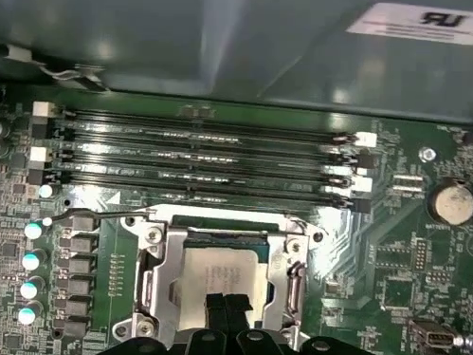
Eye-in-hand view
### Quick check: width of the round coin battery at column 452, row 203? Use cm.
2.2 centimeters

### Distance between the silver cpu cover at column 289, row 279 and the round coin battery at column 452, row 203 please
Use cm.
9.0 centimeters

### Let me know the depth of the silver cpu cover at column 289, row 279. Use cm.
18.5 centimeters

